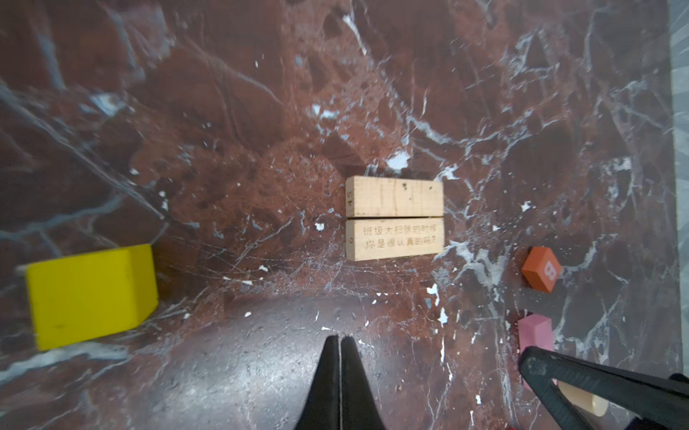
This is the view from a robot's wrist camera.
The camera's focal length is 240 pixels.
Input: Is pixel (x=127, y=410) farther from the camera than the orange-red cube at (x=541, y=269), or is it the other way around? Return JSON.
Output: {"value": "orange-red cube at (x=541, y=269)"}
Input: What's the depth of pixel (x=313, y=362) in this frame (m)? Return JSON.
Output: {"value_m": 0.156}
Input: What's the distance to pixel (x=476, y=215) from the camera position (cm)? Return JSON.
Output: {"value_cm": 21.8}
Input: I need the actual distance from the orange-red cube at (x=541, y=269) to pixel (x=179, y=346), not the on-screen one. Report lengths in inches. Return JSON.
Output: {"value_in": 11.6}
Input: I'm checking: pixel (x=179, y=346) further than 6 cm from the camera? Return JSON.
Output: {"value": true}
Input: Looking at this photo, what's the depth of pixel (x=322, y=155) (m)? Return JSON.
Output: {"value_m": 0.163}
